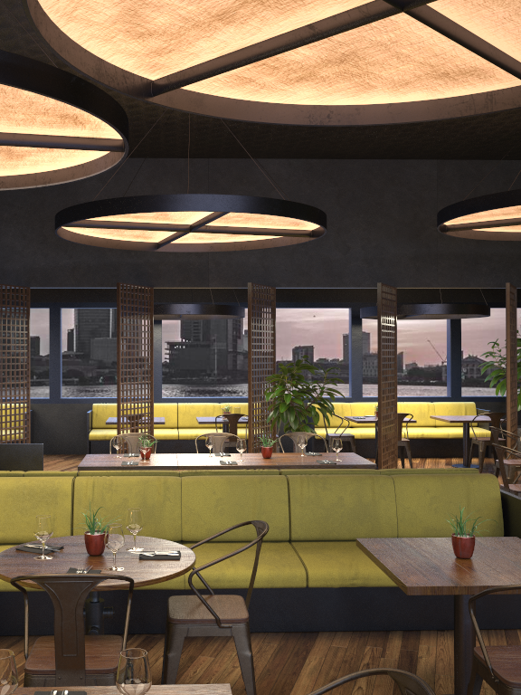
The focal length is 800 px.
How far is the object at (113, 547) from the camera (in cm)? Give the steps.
Edge pixels: (117, 522), (112, 570)
True size ≈ 22.5 cm
Apparent size = √((117 − 112)² + (570 − 522)²) = 48 px
Depth = focal length × true size ÷ apparent size = 800 × 22.5 ÷ 48 = 375.0 cm
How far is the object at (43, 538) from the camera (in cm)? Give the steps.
Edge pixels: (44, 515), (43, 560)
True size ≈ 22.1 cm
Apparent size = √((44 − 43)² + (560 − 515)²) = 45 px
Depth = focal length × true size ÷ apparent size = 800 × 22.1 ÷ 45 = 392.9 cm
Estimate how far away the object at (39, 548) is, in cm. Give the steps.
Edge pixels: (17, 545), (62, 550)
True size ≈ 23.1 cm
Apparent size = √((62 − 17)² + (550 − 545)²) = 45 px
Depth = focal length × true size ÷ apparent size = 800 × 23.1 ÷ 45 = 410.7 cm
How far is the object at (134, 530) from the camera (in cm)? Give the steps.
Edge pixels: (134, 508), (134, 552)
True size ≈ 22.6 cm
Apparent size = 552 − 508 = 44 px
Depth = focal length × true size ÷ apparent size = 800 × 22.6 ÷ 44 = 410.9 cm
